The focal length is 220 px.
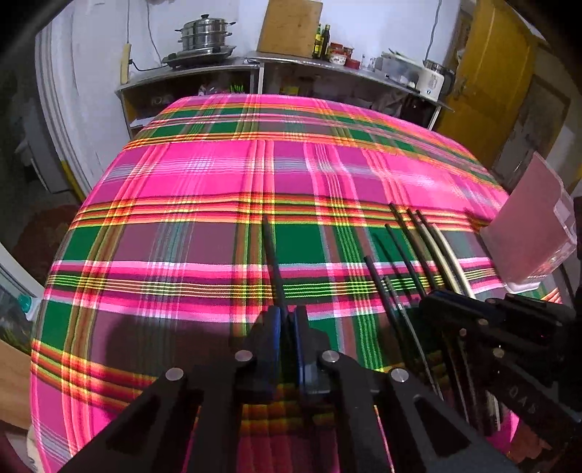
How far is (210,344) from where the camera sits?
0.12m

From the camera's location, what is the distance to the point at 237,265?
146 millimetres

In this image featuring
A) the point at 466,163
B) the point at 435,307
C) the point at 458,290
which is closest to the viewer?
the point at 435,307

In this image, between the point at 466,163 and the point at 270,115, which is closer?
the point at 270,115

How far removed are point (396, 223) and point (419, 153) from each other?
21.1 centimetres

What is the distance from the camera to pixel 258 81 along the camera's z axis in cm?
80.9

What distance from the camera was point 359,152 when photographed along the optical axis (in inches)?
10.06

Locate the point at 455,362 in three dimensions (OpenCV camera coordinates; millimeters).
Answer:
(127, 82, 119)

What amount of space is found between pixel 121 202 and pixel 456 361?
31.7 cm

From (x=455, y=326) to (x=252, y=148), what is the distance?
24.9 centimetres

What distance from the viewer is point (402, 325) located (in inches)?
5.33

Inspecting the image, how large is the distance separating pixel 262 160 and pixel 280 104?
212 millimetres

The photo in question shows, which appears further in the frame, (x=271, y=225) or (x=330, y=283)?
(x=271, y=225)

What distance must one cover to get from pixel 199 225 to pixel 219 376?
12.1cm

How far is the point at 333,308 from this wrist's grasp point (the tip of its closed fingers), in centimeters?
2.9

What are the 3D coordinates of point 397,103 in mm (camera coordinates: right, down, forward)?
(750, -1036, 1139)

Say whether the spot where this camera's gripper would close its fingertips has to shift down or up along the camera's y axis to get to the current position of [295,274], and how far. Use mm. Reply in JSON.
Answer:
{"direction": "up", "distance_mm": 22}

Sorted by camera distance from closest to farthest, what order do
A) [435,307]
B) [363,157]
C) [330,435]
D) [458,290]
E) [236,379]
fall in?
[236,379] → [330,435] → [435,307] → [458,290] → [363,157]

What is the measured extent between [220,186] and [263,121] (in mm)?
162

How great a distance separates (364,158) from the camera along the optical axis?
0.25m

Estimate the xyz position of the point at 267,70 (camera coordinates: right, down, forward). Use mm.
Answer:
(-118, -1055, 955)

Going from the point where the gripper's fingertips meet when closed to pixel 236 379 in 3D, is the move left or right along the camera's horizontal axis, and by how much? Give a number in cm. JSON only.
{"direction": "left", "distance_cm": 1.8}

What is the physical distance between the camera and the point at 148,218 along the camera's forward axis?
158 millimetres

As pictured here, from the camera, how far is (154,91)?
2.636 feet

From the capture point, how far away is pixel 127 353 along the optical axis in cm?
10.1

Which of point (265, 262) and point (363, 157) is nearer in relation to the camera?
point (265, 262)

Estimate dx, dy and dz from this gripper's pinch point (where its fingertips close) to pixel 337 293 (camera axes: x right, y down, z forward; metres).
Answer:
(0.032, -0.009, 0.013)
